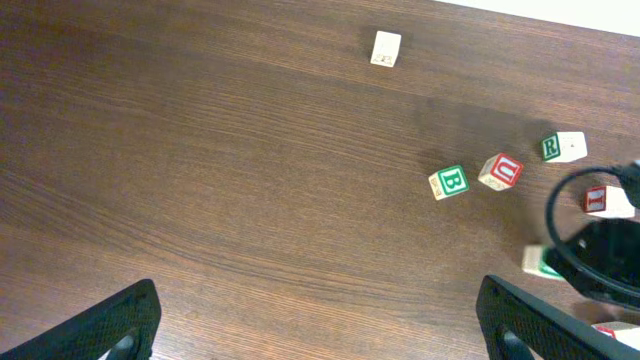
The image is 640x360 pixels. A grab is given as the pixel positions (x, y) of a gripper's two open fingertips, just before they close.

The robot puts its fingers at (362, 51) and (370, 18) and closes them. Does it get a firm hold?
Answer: No

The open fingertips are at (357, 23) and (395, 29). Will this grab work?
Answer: No

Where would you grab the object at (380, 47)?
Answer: [[365, 50], [403, 58]]

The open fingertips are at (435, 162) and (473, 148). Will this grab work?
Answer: No

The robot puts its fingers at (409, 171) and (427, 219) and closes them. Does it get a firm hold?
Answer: No

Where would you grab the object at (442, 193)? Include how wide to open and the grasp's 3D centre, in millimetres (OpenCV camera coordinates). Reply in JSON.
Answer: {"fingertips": [[432, 162], [454, 208]], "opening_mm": 61, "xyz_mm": [148, 5, 391]}

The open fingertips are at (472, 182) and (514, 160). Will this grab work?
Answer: Yes

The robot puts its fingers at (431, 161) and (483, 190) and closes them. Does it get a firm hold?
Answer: No

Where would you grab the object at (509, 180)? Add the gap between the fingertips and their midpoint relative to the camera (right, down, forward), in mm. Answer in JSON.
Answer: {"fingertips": [[467, 168], [523, 179]], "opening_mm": 69, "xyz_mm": [213, -8, 393]}

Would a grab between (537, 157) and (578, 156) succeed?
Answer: Yes

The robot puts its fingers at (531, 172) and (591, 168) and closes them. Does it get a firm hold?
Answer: No

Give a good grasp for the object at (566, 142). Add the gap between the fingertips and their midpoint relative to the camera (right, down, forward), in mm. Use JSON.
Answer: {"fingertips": [[538, 138], [576, 163]], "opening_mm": 53, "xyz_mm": [293, -37, 399]}

